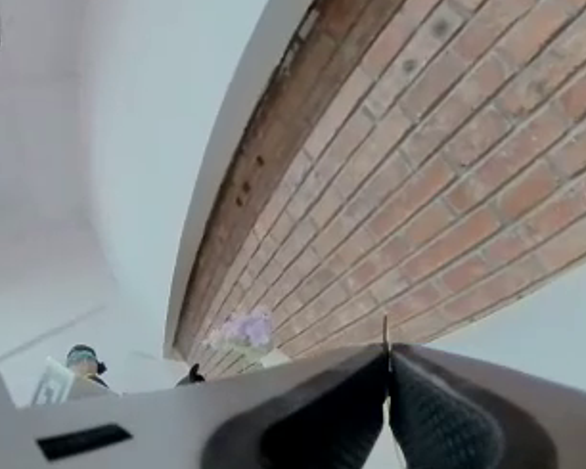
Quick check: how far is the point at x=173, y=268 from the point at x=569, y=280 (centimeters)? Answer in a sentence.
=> The direct distance between the point at x=173, y=268 and the point at x=569, y=280 works out to 130.5 centimeters.
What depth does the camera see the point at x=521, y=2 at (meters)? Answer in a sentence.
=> Seen from the camera, the point at x=521, y=2 lies at a depth of 0.251 meters.
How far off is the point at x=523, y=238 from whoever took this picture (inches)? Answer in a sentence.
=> Looking through the camera, the point at x=523, y=238 is about 14.8 inches away.
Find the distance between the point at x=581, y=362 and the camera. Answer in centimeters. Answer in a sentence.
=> From the viewpoint of this photo, the point at x=581, y=362 is 20.3 centimeters away.
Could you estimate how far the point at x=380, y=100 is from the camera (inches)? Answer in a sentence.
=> The distance from the camera to the point at x=380, y=100 is 19.2 inches.
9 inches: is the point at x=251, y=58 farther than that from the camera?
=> Yes
